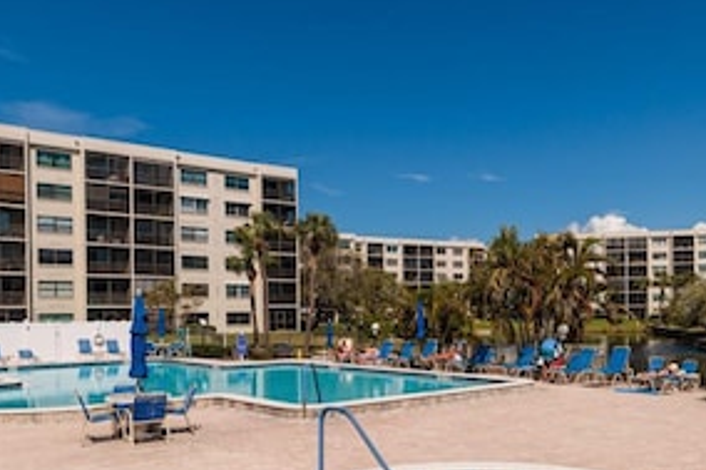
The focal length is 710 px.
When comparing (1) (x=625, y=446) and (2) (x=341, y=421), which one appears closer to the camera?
(1) (x=625, y=446)

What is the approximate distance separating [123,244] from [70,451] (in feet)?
144

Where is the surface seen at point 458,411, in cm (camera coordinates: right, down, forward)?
(244, 409, 1587)

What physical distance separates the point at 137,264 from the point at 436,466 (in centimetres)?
4843

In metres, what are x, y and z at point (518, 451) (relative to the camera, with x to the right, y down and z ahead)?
(2.71, 3.56, 11.17)

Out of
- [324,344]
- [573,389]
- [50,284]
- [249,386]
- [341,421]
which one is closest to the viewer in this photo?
[341,421]

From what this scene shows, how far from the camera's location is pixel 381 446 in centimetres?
1193

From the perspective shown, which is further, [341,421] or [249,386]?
[249,386]

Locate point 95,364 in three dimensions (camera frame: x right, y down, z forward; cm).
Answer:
(-1114, 577, 3114)

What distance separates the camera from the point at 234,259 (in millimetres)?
45469

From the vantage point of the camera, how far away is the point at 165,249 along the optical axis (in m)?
55.6

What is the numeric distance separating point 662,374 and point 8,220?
145 ft

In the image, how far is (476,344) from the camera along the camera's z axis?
28.3 meters

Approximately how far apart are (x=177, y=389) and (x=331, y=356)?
9039mm

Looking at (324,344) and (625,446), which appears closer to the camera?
(625,446)

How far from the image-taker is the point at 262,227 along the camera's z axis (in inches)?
1666

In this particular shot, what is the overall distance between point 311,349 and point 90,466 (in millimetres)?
23108

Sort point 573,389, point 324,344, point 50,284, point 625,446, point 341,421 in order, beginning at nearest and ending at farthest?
point 625,446 → point 341,421 → point 573,389 → point 324,344 → point 50,284

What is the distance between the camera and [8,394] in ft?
71.3

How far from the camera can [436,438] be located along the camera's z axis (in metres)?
12.5

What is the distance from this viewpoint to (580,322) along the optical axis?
31.4 m

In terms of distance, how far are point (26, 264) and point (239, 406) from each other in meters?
38.7

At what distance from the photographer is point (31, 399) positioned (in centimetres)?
2084
